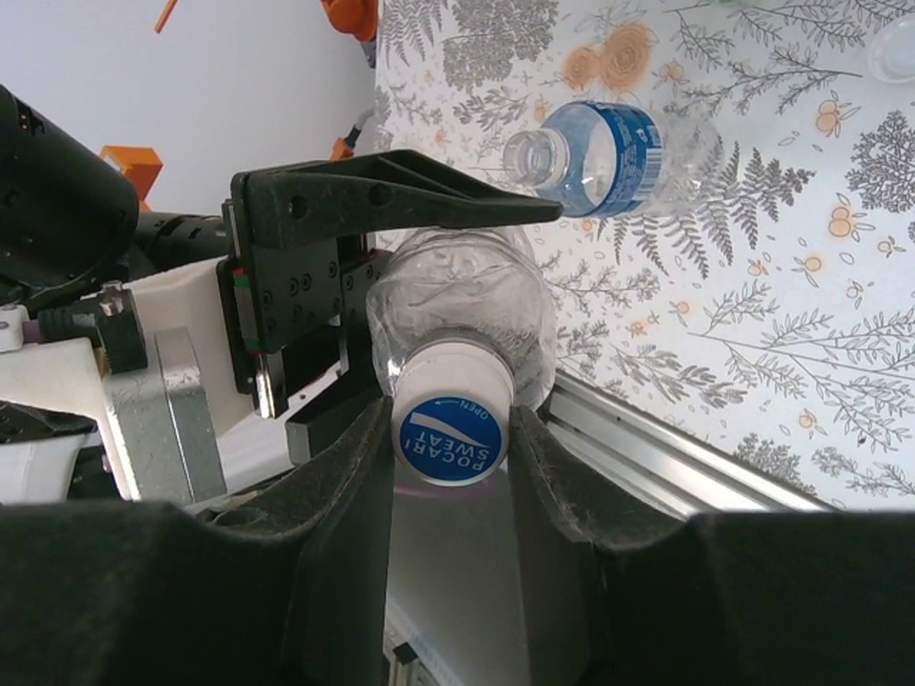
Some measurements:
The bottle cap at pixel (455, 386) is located 2 centimetres from the end effector's fingertips.
